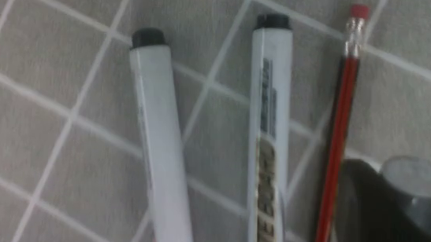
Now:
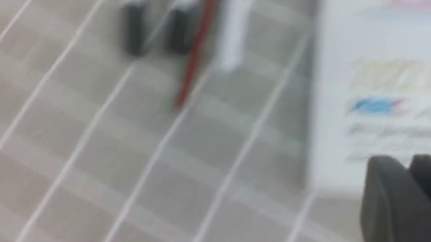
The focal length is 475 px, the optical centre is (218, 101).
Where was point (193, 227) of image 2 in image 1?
out of view
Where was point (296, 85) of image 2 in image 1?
out of view
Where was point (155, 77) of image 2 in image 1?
out of view
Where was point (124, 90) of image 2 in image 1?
out of view
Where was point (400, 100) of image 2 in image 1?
out of view
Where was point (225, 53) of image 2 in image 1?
out of view
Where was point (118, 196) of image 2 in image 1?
out of view
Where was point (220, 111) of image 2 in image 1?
out of view
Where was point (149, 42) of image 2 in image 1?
out of view
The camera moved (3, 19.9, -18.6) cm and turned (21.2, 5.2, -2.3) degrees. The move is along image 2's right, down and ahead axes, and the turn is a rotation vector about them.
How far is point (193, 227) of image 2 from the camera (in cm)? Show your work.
Match in image 1: out of view, so can't triangulate
Depth ≈ 28.5 cm
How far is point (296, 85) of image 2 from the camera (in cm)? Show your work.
Match in image 1: out of view, so can't triangulate
Depth ≈ 31.5 cm
